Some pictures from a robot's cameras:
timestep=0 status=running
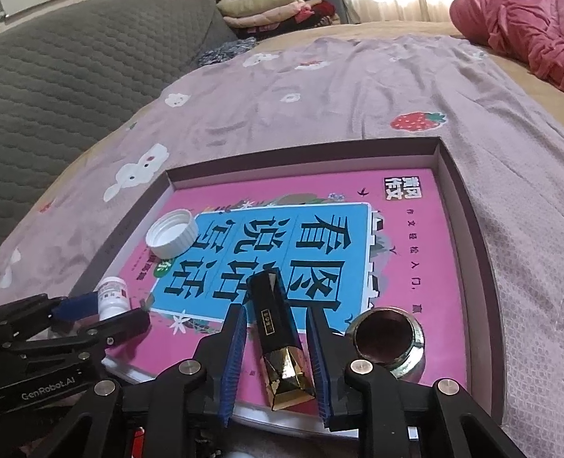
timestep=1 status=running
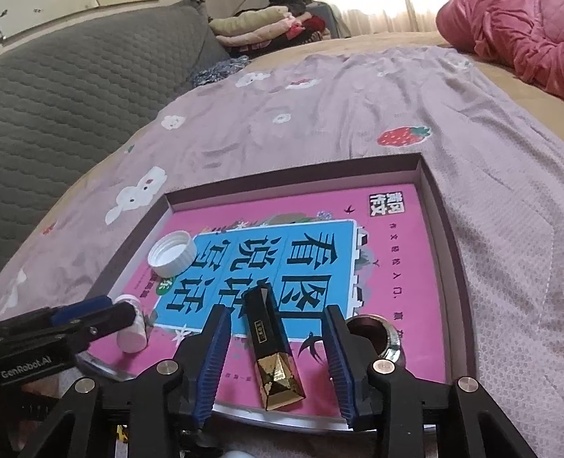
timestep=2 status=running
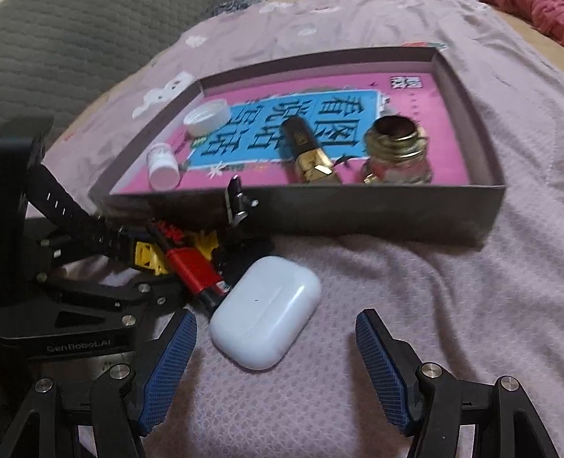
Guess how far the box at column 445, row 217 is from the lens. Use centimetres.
12.1 cm.
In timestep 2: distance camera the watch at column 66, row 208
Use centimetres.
11.6 cm.
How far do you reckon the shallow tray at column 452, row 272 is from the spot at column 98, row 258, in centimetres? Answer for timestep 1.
40.1 cm.
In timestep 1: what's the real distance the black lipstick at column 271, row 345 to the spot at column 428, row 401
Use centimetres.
9.9 cm.
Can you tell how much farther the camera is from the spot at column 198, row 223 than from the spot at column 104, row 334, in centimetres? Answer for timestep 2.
7.7 cm.
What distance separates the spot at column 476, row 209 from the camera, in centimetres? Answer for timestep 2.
11.0 cm.
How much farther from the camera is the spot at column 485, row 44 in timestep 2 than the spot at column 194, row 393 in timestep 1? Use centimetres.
22.1 cm.
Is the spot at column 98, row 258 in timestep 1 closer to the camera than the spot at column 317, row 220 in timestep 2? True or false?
False.
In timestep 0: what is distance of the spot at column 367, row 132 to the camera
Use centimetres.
31.9 cm.
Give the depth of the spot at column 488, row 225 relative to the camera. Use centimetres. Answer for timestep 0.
17.0 cm.
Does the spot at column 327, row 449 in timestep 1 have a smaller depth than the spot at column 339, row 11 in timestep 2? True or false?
True.
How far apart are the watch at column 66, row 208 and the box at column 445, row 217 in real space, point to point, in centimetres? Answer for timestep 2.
18.8 cm.
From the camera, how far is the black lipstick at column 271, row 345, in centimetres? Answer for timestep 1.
14.7 cm.
